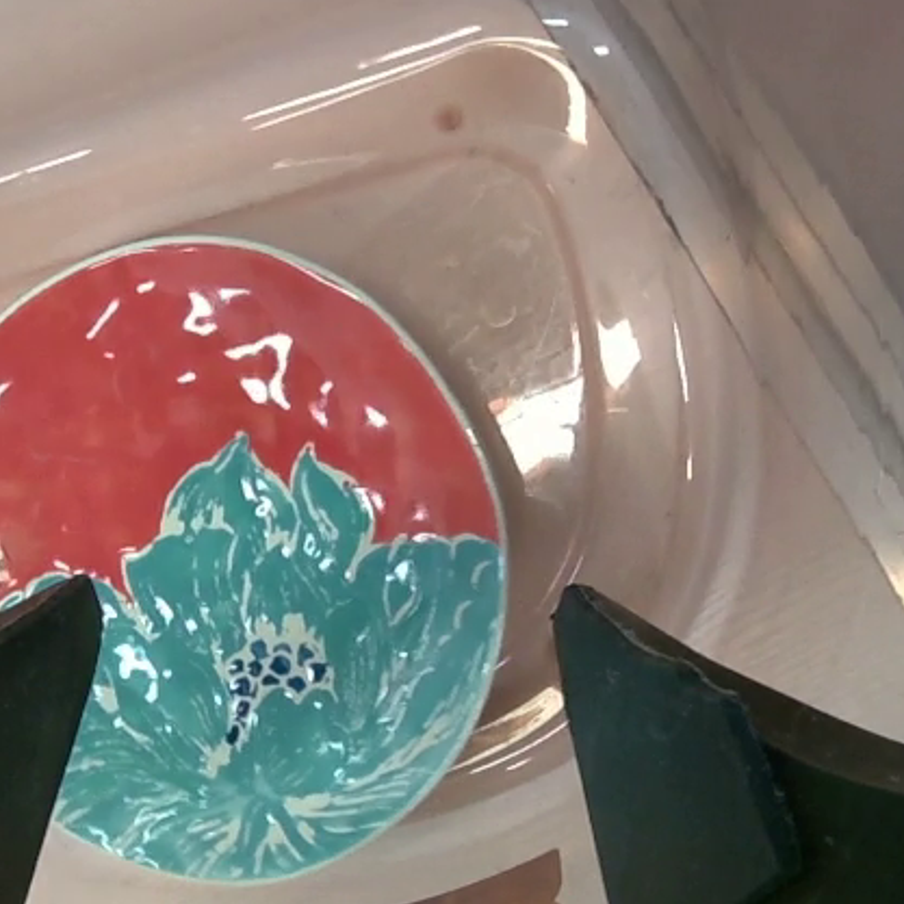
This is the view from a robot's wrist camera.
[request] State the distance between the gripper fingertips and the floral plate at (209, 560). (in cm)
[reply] About 15.0 cm from the floral plate at (209, 560).
